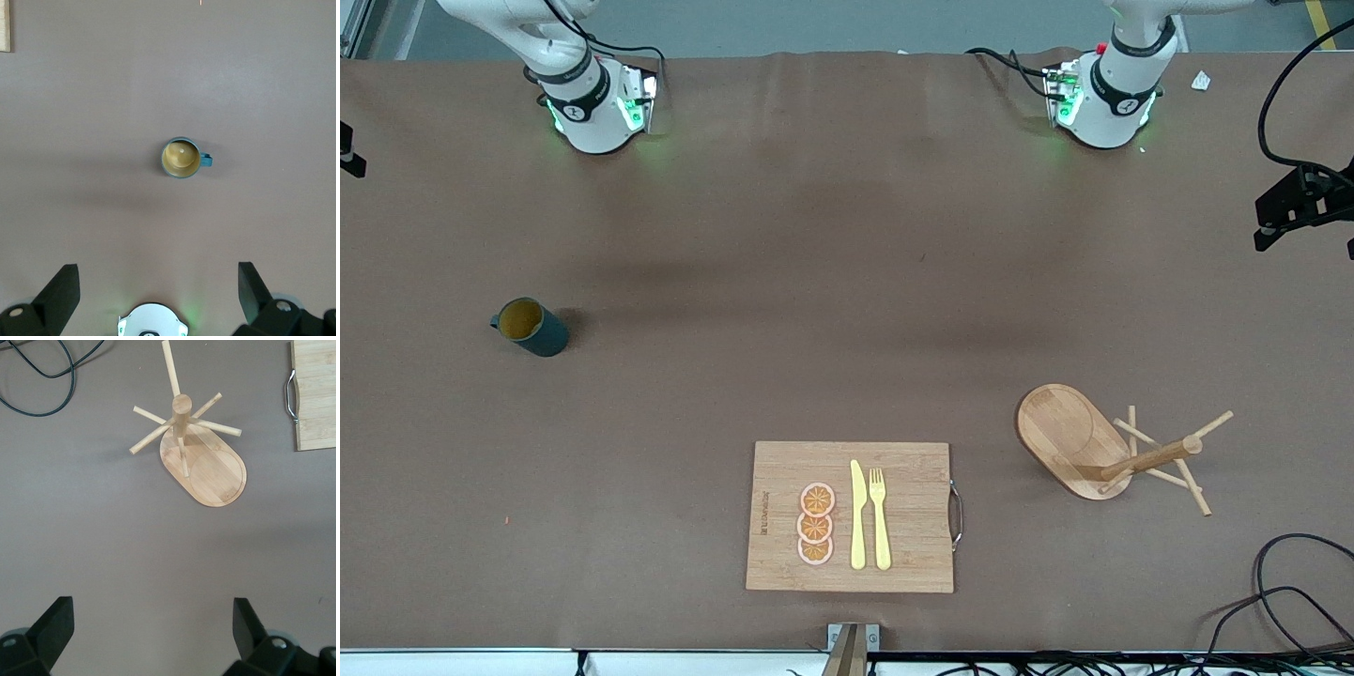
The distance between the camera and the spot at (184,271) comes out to 69.6 centimeters.
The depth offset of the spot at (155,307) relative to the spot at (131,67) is 10.4 centimeters.
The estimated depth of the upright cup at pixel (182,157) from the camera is 63.4 centimeters.
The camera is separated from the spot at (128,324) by 69.6 centimeters.
